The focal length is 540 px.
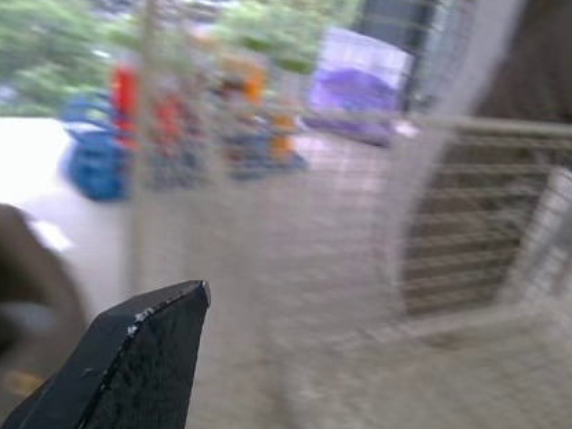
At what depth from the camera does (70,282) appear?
0.23 metres

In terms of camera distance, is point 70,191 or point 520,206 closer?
point 520,206

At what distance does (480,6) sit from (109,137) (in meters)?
0.28

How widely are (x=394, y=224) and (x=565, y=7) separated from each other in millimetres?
126

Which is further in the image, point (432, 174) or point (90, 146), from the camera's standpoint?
point (90, 146)

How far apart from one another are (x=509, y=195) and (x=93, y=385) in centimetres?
23.8

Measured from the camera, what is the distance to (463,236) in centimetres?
27.3

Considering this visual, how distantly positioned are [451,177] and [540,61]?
0.07 meters

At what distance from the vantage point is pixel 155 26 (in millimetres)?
195

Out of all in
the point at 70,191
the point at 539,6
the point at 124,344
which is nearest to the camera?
the point at 124,344

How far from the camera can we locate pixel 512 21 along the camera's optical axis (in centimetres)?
23.7

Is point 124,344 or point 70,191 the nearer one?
point 124,344

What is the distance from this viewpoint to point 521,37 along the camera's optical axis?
23.3cm

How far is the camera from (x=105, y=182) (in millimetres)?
421

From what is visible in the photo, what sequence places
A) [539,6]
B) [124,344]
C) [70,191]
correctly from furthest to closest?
[70,191], [539,6], [124,344]

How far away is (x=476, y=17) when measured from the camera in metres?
0.26

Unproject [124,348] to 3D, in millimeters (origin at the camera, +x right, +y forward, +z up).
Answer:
(-20, 70, -17)

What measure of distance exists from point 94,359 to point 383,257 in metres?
0.24

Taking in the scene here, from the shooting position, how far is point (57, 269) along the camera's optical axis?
22.4 centimetres

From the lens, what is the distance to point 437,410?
0.30m

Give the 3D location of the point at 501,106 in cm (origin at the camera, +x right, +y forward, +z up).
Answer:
(9.9, 24.3, 4.9)

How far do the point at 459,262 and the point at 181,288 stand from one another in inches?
8.48

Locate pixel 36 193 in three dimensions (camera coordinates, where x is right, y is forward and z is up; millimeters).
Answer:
(-178, 412, 14)
